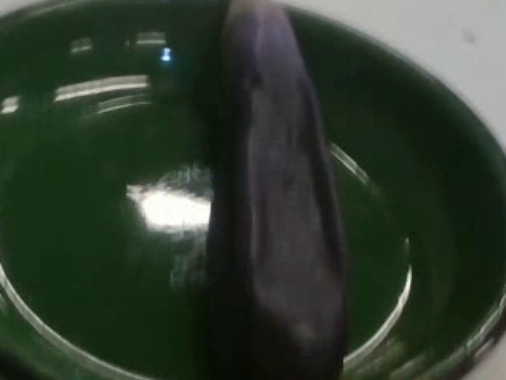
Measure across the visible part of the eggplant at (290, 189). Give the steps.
True span: about 4.0 cm
Edge pixels: (216, 191), (334, 189)
Span in the image = sqrt((334 - 216)^2 + (191 - 189)^2) = 118 px
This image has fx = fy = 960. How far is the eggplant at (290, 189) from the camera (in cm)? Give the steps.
Distance = focal length * true span / span in the image = 960 * 4.0 / 118 = 32.5 cm
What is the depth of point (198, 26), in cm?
40.0
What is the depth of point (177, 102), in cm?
39.5
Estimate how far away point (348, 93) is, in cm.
39.7
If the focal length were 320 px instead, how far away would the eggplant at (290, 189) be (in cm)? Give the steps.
Distance = focal length * true span / span in the image = 320 * 4.0 / 118 = 10.8 cm
